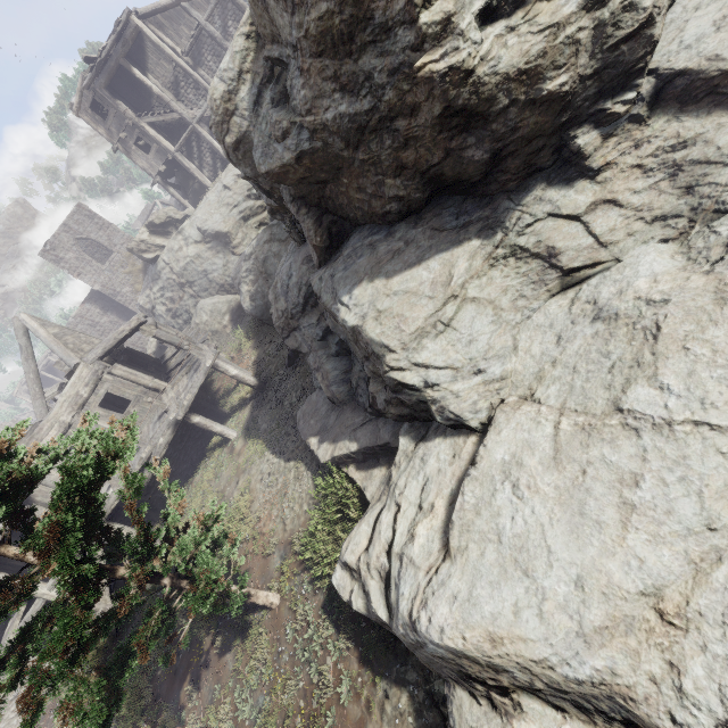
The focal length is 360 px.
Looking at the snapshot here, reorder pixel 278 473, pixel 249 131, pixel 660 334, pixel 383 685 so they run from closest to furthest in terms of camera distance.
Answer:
1. pixel 660 334
2. pixel 383 685
3. pixel 249 131
4. pixel 278 473

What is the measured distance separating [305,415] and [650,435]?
803 cm

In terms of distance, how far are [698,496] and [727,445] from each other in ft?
1.65

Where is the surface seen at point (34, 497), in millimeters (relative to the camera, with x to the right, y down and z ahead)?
(-12291, 4989, 13586)

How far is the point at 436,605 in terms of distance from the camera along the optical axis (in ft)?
12.3

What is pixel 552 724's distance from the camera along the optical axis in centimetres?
338

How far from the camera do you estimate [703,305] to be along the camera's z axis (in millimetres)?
3449

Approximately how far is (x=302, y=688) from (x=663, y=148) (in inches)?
390

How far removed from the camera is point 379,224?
6.30 meters

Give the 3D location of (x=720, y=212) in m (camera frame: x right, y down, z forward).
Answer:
(3.90, -1.66, 3.98)

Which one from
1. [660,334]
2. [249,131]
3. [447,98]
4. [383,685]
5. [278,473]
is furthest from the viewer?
[278,473]

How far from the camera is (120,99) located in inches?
960

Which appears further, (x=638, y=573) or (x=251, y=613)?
(x=251, y=613)

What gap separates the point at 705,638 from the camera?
2.74m

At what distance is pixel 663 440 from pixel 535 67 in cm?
405

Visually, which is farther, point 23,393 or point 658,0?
point 23,393

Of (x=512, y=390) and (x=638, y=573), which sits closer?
(x=638, y=573)

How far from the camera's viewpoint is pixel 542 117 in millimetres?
4305

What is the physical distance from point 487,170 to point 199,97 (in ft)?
95.3

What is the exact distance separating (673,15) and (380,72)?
11.4 feet

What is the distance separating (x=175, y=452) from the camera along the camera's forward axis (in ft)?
51.1

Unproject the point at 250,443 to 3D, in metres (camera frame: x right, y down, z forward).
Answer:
(-4.02, 2.81, 12.92)

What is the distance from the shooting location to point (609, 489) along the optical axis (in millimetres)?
3391
